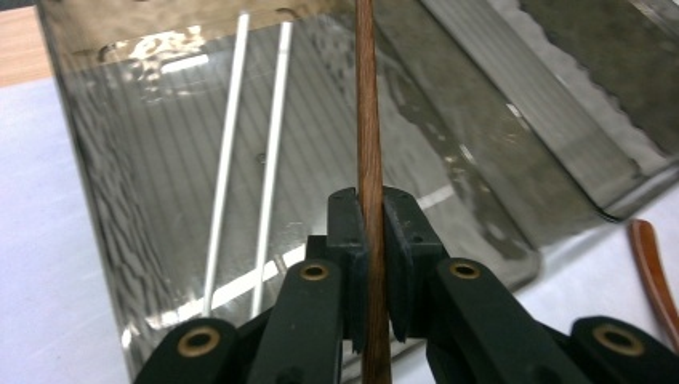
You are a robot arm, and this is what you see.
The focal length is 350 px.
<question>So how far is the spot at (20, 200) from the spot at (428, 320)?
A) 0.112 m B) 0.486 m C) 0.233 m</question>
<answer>C</answer>
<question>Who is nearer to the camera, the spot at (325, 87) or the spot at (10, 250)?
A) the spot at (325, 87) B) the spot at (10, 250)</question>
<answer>B</answer>
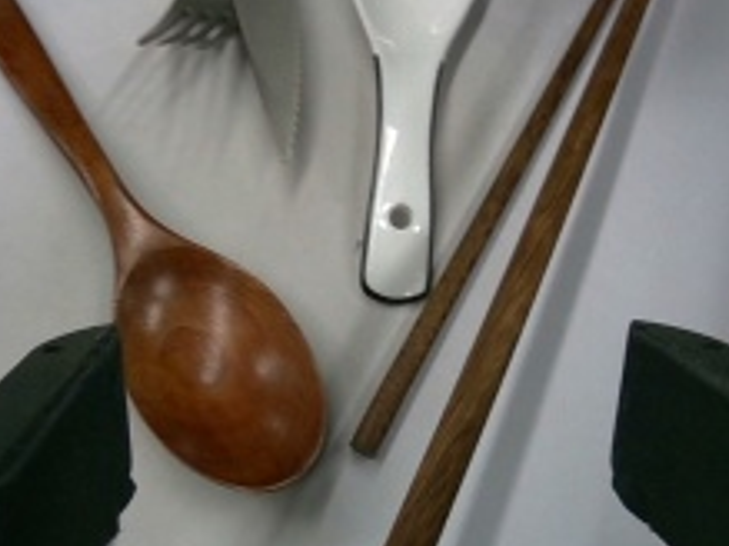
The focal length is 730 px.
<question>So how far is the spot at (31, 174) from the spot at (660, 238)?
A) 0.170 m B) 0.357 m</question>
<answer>A</answer>
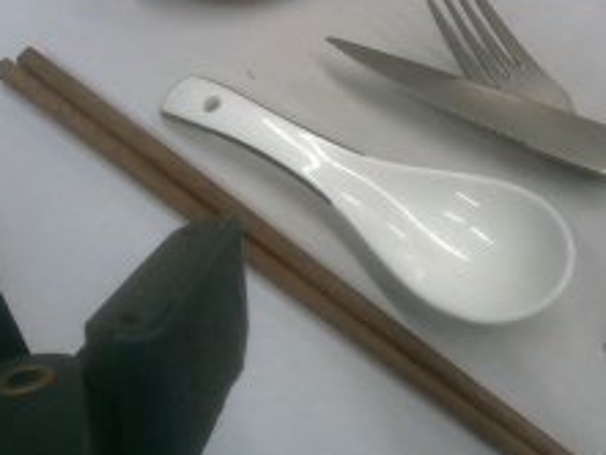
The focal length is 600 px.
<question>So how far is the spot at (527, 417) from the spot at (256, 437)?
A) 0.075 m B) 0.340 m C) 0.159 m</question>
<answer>A</answer>
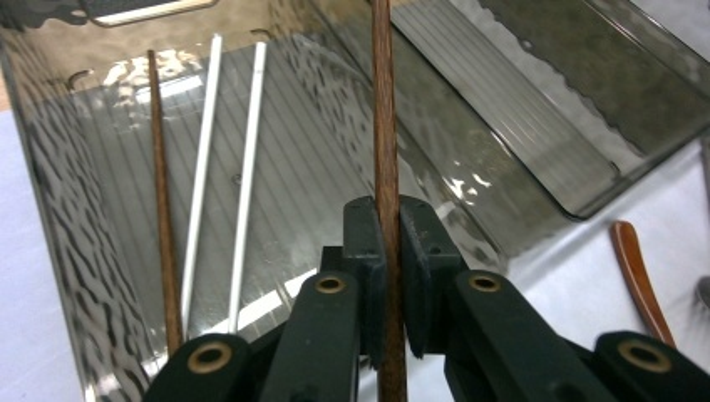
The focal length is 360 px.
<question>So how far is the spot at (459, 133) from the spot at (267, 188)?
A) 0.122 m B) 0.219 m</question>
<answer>A</answer>
